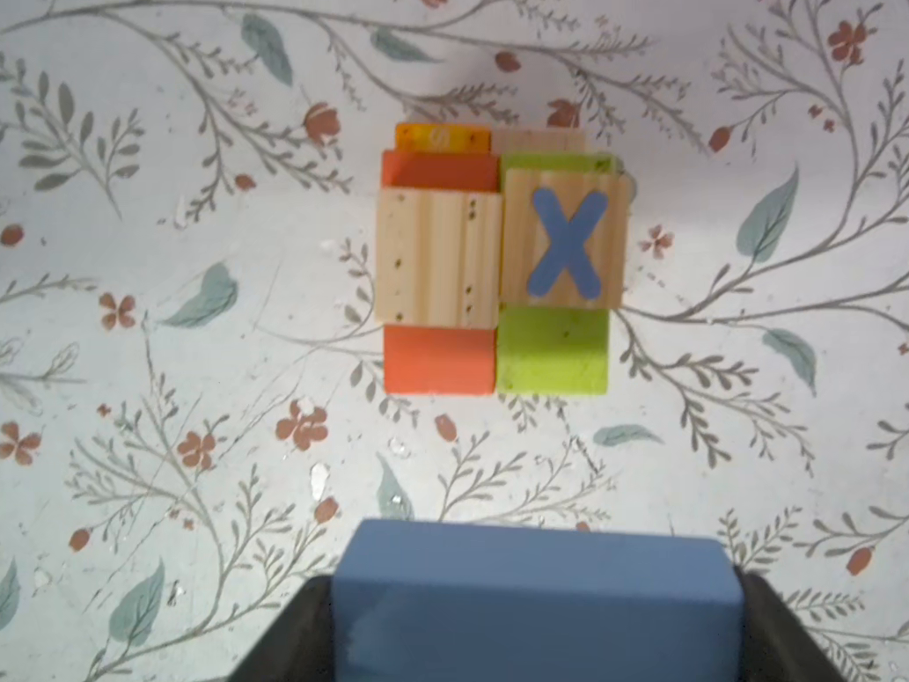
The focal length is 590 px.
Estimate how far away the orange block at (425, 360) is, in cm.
15.4
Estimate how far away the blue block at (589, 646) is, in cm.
8.6
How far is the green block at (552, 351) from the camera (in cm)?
15.8
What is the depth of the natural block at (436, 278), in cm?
13.0
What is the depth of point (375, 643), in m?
0.086
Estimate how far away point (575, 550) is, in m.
0.091
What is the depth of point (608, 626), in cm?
8.5
